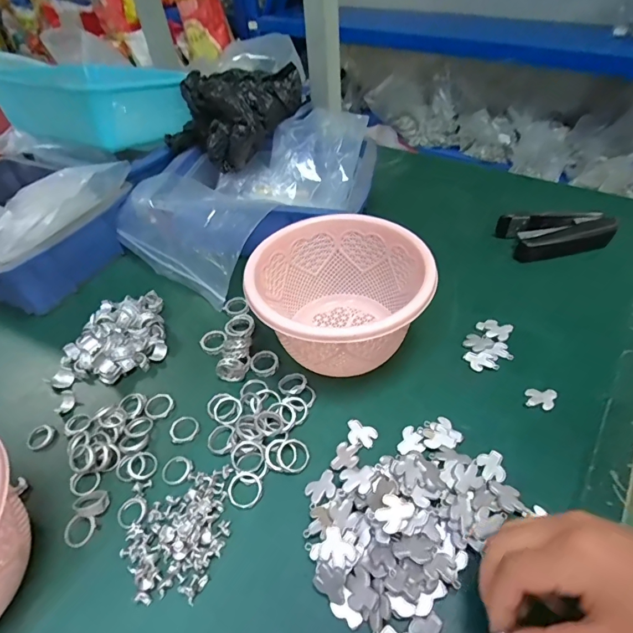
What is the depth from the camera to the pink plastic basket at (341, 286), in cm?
36.8
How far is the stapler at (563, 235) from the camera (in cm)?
47.8
